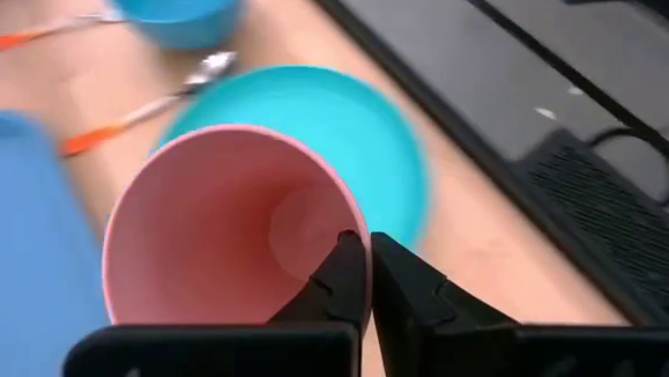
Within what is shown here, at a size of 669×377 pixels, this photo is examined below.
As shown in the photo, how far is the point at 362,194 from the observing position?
342 millimetres

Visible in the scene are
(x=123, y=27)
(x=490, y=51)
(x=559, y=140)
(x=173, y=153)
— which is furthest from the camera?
(x=490, y=51)

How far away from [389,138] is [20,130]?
1.220 ft

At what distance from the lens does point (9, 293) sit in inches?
12.27

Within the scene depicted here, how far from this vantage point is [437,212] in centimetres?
34.1

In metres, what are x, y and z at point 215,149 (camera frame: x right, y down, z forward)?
(-0.038, -0.012, 0.116)

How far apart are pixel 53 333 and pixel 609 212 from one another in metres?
0.747

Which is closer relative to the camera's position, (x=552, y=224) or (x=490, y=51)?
(x=552, y=224)

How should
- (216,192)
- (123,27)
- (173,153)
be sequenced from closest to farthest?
(173,153), (216,192), (123,27)

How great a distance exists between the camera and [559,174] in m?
0.646

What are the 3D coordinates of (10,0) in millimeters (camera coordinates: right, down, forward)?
(-419, -243, 465)

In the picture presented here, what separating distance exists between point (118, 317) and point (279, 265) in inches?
3.14

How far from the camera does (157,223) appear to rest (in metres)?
0.121

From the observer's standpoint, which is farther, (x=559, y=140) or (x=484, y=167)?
(x=559, y=140)

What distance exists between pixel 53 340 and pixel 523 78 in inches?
62.13

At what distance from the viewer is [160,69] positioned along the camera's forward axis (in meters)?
0.415

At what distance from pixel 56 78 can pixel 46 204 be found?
6.37 inches

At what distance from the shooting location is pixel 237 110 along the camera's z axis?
0.367 metres

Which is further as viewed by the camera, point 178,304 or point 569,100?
point 569,100

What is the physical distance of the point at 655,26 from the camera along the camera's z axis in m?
1.546

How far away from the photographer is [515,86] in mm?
1410

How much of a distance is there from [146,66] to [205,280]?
369 millimetres

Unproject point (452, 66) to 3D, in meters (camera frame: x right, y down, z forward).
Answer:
(0.459, -0.476, 1.448)
